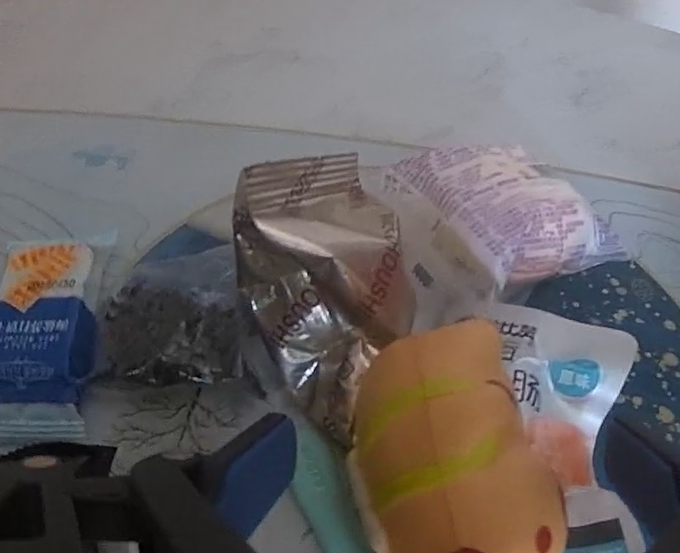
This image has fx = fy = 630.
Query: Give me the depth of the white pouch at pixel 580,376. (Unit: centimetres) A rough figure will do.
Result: 20 cm.
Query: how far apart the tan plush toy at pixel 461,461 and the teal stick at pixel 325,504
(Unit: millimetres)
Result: 73 mm.
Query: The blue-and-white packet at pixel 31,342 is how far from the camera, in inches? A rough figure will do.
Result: 8 in.
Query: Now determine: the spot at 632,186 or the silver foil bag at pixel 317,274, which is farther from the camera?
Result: The spot at 632,186.
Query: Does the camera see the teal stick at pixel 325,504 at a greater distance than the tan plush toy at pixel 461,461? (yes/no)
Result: Yes.
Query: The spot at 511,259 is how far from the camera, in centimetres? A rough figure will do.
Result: 22 cm.
